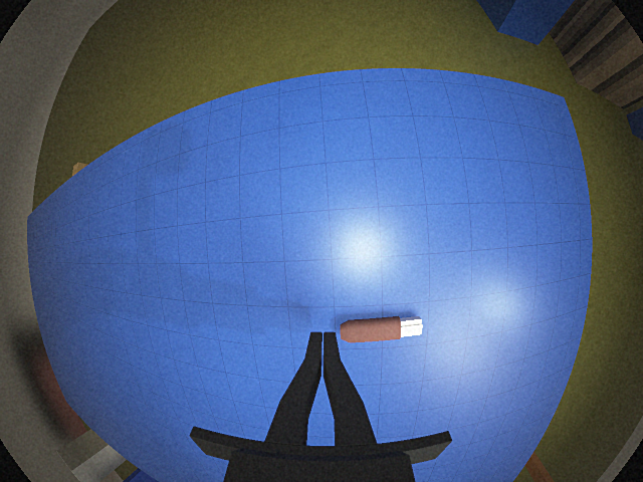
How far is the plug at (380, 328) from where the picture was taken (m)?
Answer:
Roughly 0.146 meters
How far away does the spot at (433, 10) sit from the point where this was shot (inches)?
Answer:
Roughly 26.8 inches
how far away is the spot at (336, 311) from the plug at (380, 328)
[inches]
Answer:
Roughly 1.3 inches
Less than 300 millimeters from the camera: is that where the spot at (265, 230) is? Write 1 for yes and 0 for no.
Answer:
1
